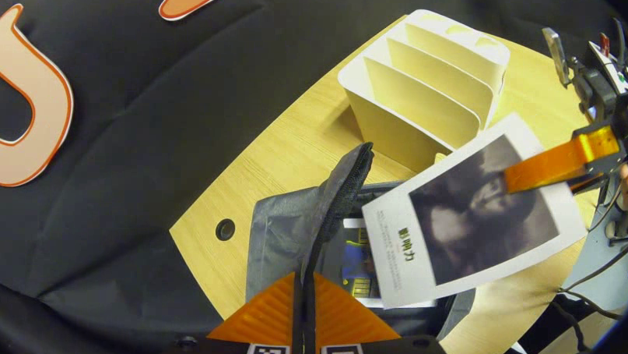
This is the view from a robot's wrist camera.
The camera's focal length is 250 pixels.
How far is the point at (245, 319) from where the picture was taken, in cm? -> about 8.9 cm
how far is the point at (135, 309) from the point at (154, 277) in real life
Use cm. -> about 14.2 cm
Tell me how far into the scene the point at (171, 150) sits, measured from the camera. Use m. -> about 0.453 m
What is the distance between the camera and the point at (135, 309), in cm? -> about 50.0 cm
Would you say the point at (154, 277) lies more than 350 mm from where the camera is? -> yes
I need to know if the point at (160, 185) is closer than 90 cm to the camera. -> yes
